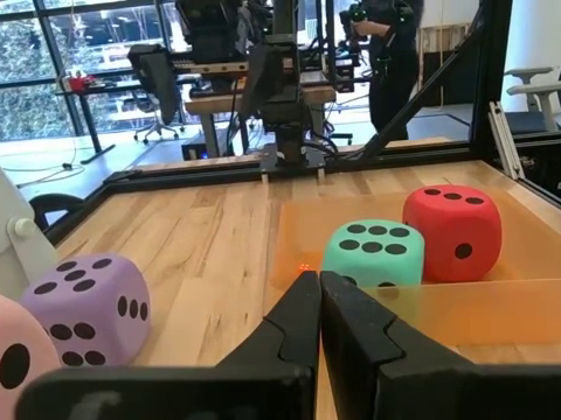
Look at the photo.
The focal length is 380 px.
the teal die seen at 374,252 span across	0.079 m.
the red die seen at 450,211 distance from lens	0.359 m.
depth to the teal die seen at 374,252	0.307 m.
